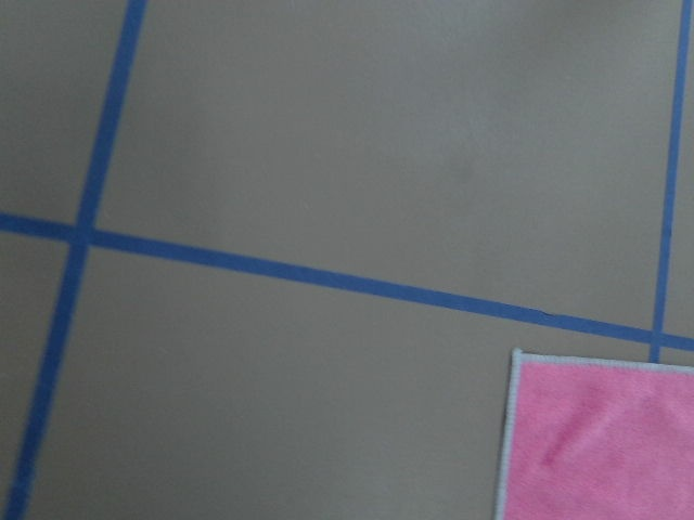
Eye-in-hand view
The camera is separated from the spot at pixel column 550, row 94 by 14.0 in.
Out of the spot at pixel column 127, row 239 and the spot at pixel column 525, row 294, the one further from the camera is the spot at pixel column 525, row 294.
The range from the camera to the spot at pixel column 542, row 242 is 13.8 in.
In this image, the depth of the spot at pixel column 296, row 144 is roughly 11.9 in.
